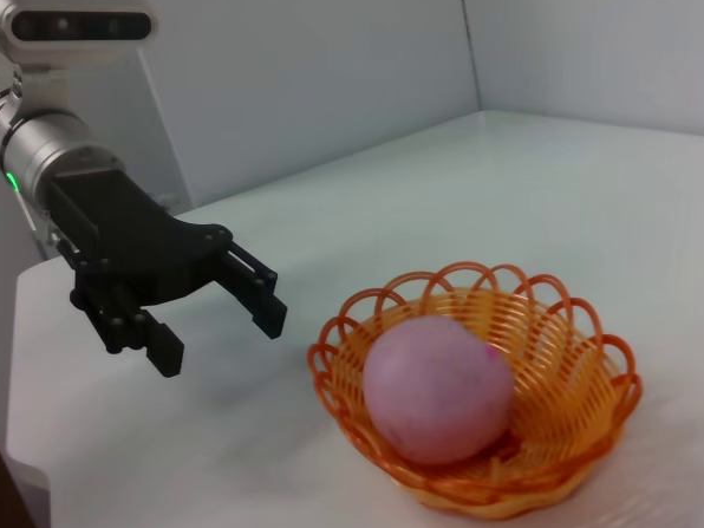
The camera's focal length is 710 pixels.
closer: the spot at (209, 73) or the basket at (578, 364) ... The basket at (578, 364).
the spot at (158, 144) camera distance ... 870 mm.
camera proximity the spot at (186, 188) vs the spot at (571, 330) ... The spot at (571, 330).
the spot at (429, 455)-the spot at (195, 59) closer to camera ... The spot at (429, 455).
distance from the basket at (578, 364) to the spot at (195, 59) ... 626 mm.
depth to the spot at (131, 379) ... 466 mm.
